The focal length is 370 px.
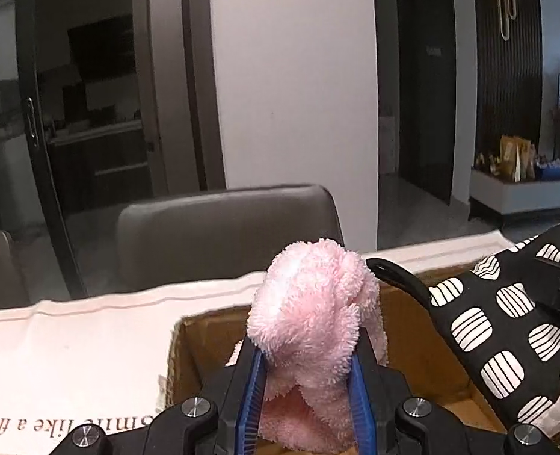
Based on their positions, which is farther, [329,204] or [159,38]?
[159,38]

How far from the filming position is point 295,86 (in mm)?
1215

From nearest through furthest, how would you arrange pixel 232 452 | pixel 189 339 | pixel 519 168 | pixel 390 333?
1. pixel 232 452
2. pixel 189 339
3. pixel 390 333
4. pixel 519 168

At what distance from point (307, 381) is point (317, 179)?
1.282 meters

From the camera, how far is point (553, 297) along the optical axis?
107 millimetres

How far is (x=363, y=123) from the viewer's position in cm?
130.5

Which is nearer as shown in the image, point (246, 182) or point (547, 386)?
point (547, 386)

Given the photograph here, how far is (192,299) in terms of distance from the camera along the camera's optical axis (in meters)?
0.490

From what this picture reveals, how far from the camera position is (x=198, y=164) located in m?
1.335

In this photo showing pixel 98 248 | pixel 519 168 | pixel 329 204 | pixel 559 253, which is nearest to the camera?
pixel 559 253

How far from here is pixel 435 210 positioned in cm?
261.9

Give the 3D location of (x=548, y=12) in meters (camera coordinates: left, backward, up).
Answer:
(-1.967, -1.883, 1.663)

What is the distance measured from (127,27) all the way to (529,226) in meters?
3.552

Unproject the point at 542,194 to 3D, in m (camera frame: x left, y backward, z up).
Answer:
(-1.713, -1.978, 0.241)

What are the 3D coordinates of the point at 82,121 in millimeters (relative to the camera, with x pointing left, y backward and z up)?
(1870, -3033, 1002)

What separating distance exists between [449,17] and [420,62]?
1.984 ft

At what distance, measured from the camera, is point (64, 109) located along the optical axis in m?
2.949

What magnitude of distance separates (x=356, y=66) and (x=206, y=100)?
54.1cm

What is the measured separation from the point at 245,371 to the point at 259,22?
1.255 metres

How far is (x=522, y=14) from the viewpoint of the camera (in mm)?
1869

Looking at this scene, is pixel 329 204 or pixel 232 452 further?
pixel 329 204

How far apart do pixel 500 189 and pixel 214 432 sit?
92.53 inches

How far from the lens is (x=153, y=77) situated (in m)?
1.332
